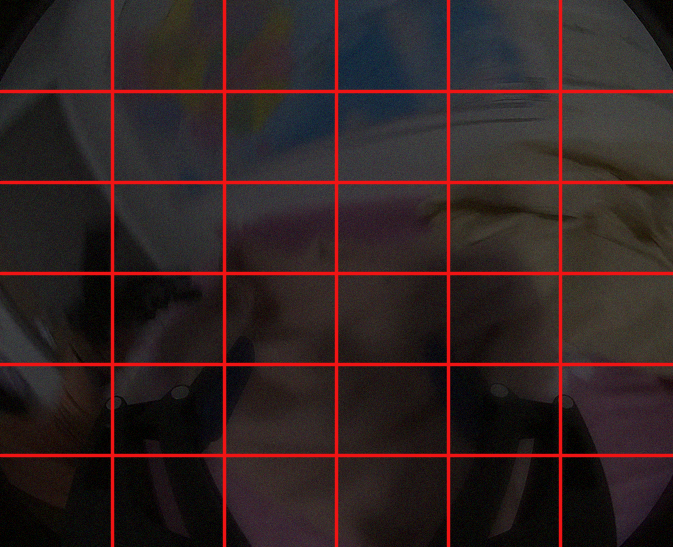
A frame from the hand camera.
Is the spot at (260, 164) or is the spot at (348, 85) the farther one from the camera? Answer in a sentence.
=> Ranking the spot at (260, 164) and the spot at (348, 85) by depth, the farther comes out as the spot at (260, 164).
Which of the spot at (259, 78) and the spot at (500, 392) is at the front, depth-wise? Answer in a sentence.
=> Looking at the spot at (259, 78) and the spot at (500, 392), the camera sits closer to the spot at (500, 392).
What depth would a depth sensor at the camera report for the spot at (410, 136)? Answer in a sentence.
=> The depth of the spot at (410, 136) is 286 mm.
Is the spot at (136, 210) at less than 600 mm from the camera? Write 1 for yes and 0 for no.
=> 0
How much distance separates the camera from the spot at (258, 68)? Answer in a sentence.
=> The camera is separated from the spot at (258, 68) by 281 mm.
